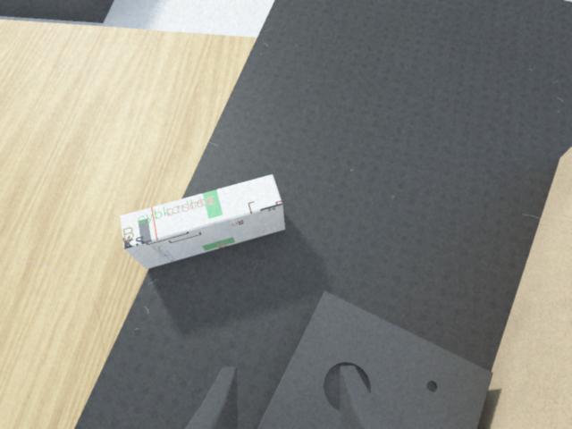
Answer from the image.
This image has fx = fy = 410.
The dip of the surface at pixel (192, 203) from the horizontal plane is 0°.
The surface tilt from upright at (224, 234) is 0°.
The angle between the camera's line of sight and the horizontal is 64°.
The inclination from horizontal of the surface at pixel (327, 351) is 0°.
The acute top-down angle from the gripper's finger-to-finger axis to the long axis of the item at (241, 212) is 16°.
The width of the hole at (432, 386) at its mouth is 0.005 m.
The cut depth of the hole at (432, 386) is 0.003 m.
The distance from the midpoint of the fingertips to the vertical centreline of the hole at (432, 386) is 0.062 m.
